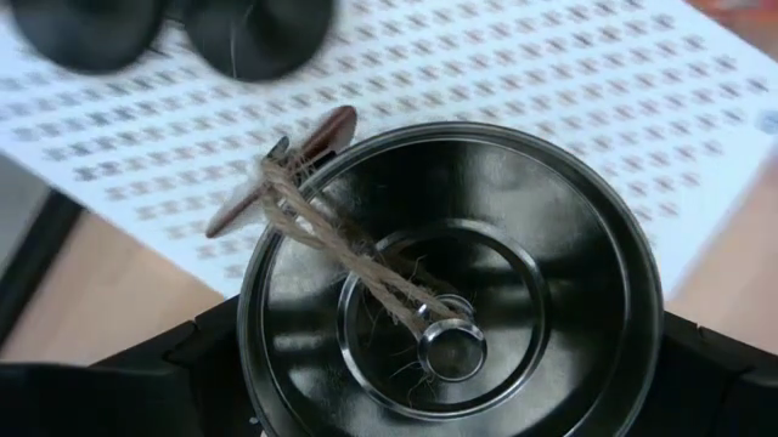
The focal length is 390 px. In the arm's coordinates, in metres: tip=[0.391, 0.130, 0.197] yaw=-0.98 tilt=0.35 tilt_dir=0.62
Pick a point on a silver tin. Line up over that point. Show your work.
Silver tin: at (450, 279)
Where the gripper would land: (428, 290)
Gap right in the picture ≈ 0.003 m
Gap up in the picture ≈ 0.006 m
Picture right, in the arm's axes = (cos(yaw), sin(yaw)) = (cos(-0.98), sin(-0.98)) = (0.557, -0.830)
Picture up, in the arm's axes = (-sin(yaw), cos(yaw)) = (0.830, 0.557)
Move = gap right × picture right + gap up × picture up = 0.003 × (0.557, -0.830) + 0.006 × (0.830, 0.557) = (0.007, 0.001) m
Goal = tip + move = (0.391, 0.130) + (0.007, 0.001) = (0.398, 0.131) m
Length of the move = √(0.007² + 0.001²) = 0.007 m
Lined up to begin with (within 0.02 m)? 0.007 < 0.02, so yes
